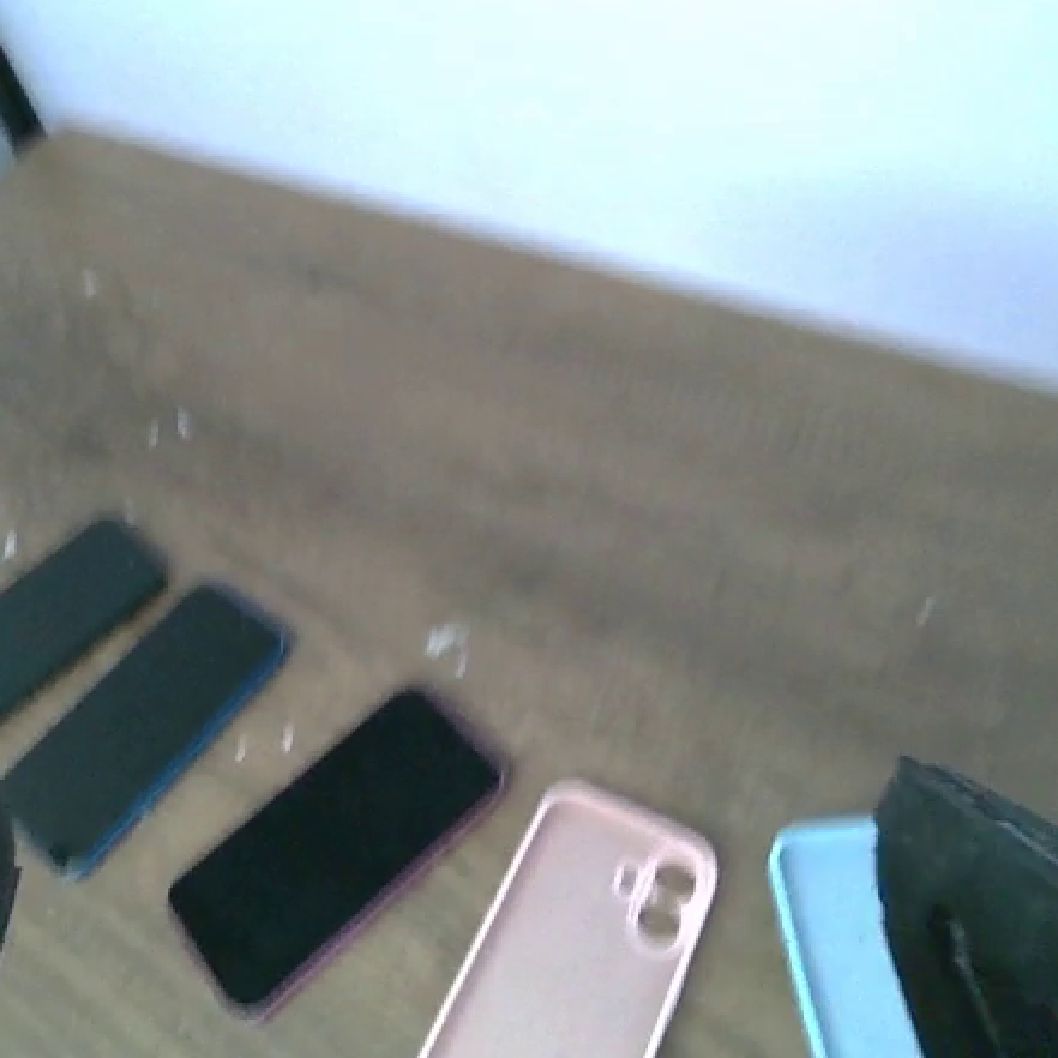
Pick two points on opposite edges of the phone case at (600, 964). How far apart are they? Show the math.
Physical span ≈ 7.8 cm
Edge pixels: (489, 912), (676, 1000)
Span in pixels = sqrt((676 - 489)^2 + (1000 - 912)^2) = 207 px
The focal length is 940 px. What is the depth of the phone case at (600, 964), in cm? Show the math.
Depth = focal length * physical span / span in pixels = 940 * 7.8 / 207 = 35.4 cm
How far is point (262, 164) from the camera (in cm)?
75.3
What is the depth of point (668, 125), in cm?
52.0
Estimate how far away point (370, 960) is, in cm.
37.9
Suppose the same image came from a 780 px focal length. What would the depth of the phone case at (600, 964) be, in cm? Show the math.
Depth = focal length * physical span / span in pixels = 780 * 7.8 / 207 = 29.4 cm
